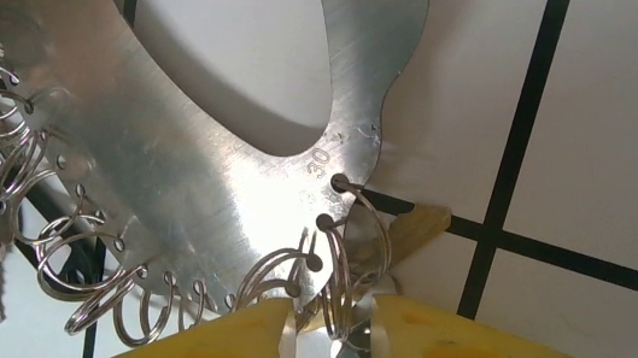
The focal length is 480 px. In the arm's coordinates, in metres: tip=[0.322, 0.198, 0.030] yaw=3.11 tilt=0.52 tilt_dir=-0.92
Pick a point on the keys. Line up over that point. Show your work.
Keys: at (410, 228)
Where the gripper would land: (354, 295)
Offset right in the image ≈ 0.012 m
Offset up in the image ≈ 0.015 m
Image right, in the arm's axes = (cos(yaw), sin(yaw)) = (cos(3.11), sin(3.11)) = (-1.000, 0.032)
Image up, in the arm's axes = (-sin(yaw), cos(yaw)) = (-0.032, -1.000)
Move = offset right · image right + offset up · image up = 0.012 · (-1.000, 0.032) + 0.015 · (-0.032, -1.000) = (-0.012, -0.015) m
Goal = tip + move = (0.322, 0.198) + (-0.012, -0.015) = (0.310, 0.183) m
Length of the move = √((-0.012)² + (-0.015)²) = 0.019 m
Lined up before the move (within 0.02 m)? 0.019 < 0.02, so yes
